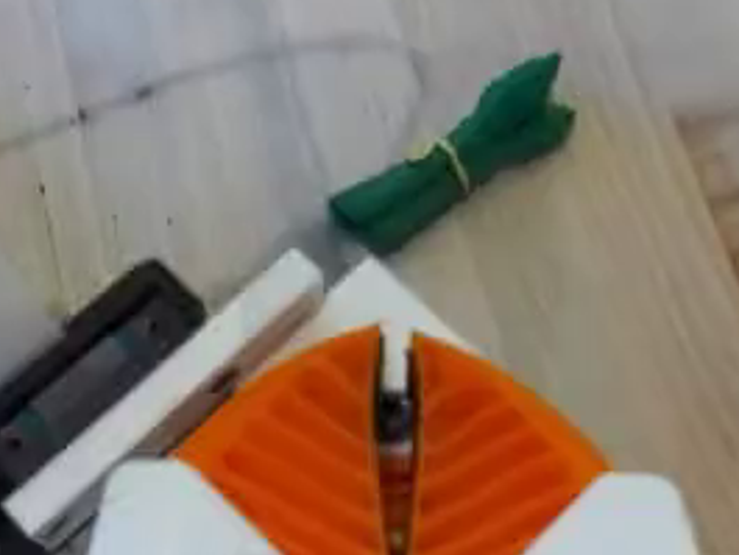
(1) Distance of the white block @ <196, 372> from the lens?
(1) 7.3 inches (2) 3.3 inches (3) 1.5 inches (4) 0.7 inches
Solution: (1)
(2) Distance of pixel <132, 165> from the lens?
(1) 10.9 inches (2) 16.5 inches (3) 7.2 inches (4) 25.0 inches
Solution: (2)
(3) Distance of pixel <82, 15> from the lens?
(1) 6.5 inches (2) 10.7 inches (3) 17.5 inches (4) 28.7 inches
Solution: (3)
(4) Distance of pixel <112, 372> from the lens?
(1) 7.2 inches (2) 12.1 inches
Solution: (1)
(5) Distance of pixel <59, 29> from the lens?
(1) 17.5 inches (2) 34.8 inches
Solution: (1)
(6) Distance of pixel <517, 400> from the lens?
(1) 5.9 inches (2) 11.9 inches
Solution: (1)
